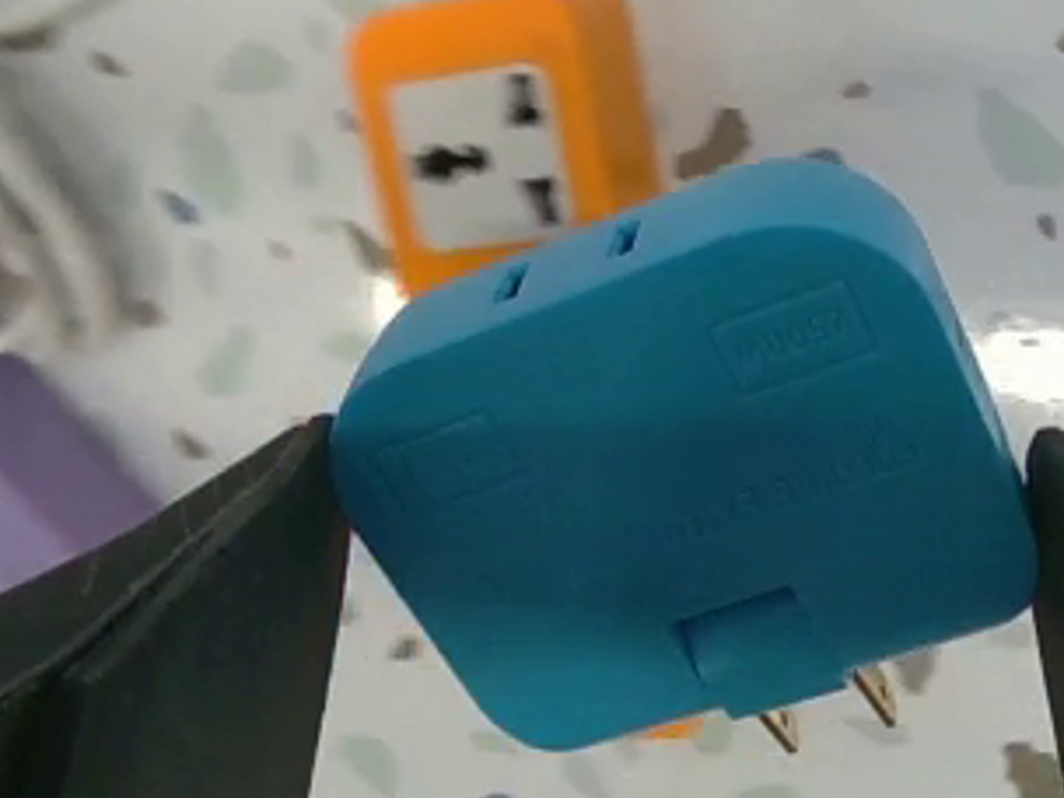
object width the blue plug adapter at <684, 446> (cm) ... 6.4
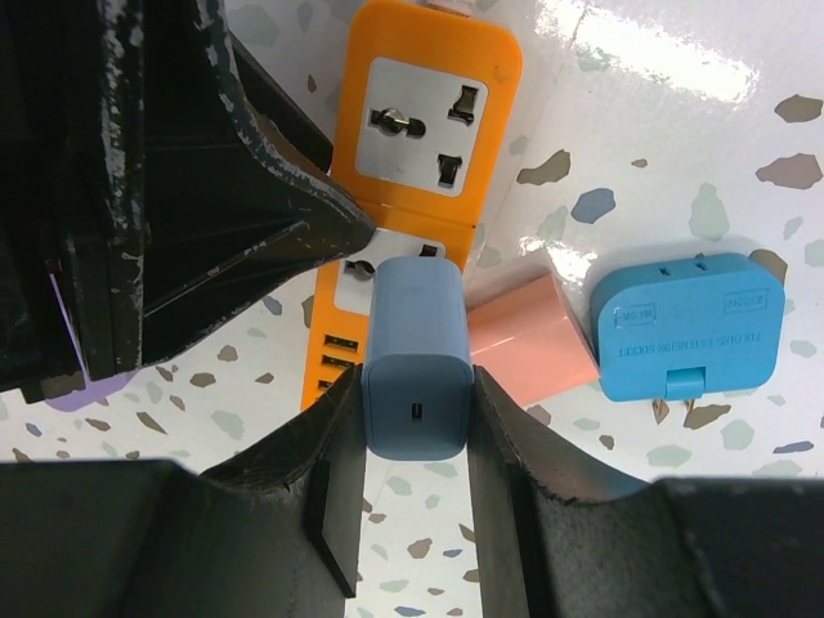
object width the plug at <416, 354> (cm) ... 2.5
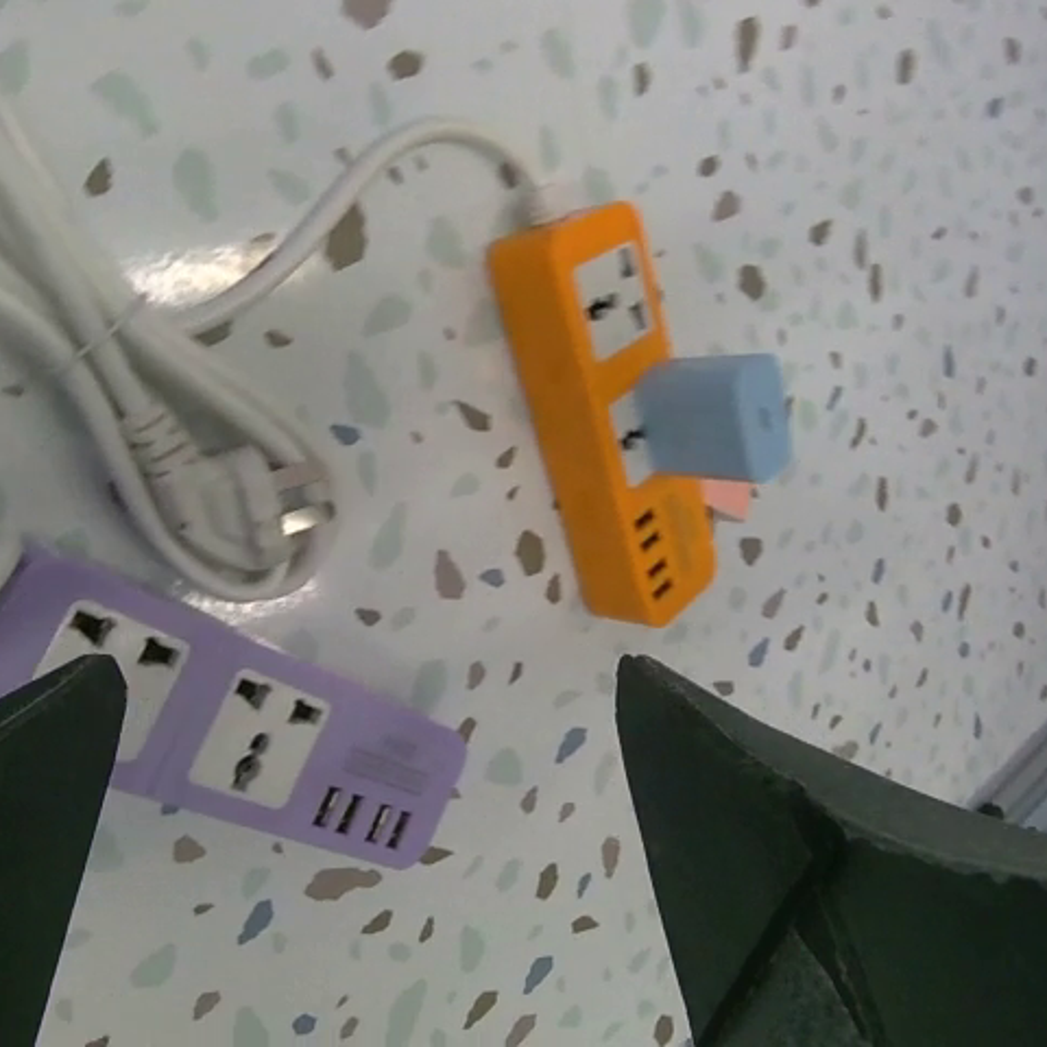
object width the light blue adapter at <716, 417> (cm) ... 5.1
